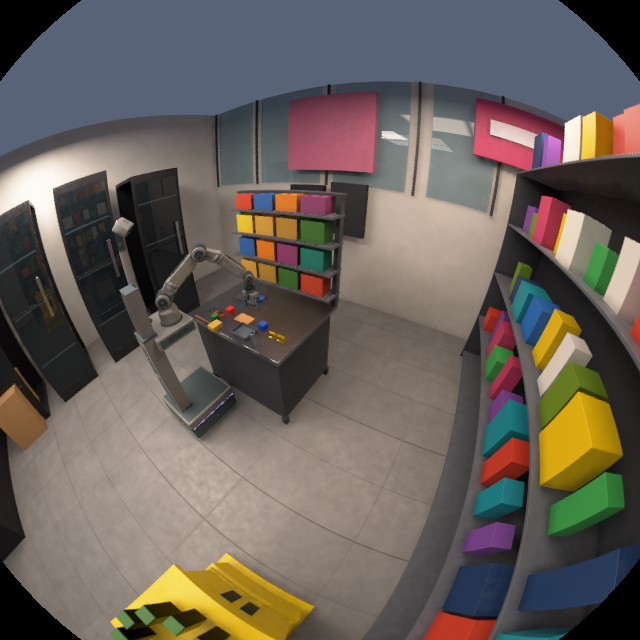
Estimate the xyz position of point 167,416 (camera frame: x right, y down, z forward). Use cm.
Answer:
(-138.6, 87.7, 176.0)

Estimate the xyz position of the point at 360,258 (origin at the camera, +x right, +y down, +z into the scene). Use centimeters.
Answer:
(53.0, -80.4, 304.7)

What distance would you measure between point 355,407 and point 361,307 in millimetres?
1668

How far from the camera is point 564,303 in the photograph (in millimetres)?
1039

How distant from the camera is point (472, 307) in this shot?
2542 mm

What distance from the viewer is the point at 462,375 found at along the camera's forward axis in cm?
215.0

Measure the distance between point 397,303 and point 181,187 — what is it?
3794mm

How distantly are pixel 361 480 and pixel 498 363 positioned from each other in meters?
1.275

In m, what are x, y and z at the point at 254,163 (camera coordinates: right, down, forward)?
(-1.001, -2.392, 3.047)

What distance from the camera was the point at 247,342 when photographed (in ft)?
4.878

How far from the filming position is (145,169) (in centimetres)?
235.5

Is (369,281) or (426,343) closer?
(426,343)

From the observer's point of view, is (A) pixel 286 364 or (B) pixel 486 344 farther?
(B) pixel 486 344

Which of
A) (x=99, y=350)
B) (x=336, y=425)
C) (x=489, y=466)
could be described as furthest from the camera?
(x=99, y=350)

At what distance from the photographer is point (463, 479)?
127.7 cm

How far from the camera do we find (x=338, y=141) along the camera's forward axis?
87.39 inches

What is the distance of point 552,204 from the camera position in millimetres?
793

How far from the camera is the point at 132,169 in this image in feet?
7.144

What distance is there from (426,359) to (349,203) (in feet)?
6.531

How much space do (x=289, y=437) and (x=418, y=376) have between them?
1412mm

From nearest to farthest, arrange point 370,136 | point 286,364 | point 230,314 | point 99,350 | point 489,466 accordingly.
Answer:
point 489,466 < point 286,364 < point 230,314 < point 370,136 < point 99,350

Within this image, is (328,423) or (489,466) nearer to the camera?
(489,466)

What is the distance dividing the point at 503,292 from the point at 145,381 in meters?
3.488
